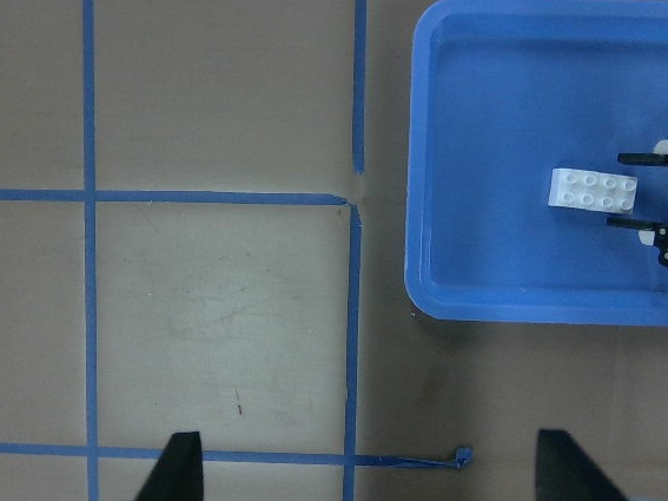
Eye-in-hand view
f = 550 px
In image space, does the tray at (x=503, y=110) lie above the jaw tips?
Yes.
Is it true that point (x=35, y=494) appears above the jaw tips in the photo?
No.
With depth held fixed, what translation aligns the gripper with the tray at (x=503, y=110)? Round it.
Right by 14 centimetres, up by 13 centimetres.
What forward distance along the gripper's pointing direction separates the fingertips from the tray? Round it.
33 centimetres.
